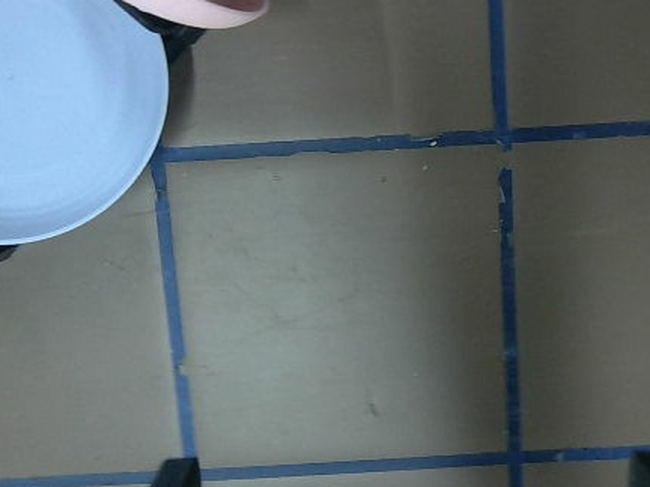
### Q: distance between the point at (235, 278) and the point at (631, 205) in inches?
11.2

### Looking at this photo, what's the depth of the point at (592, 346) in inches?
19.9

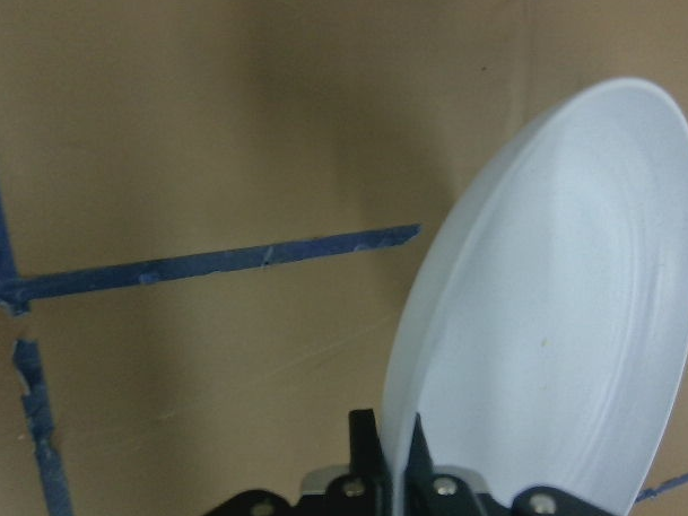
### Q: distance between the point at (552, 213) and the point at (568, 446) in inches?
4.5

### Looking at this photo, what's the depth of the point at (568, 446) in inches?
9.4

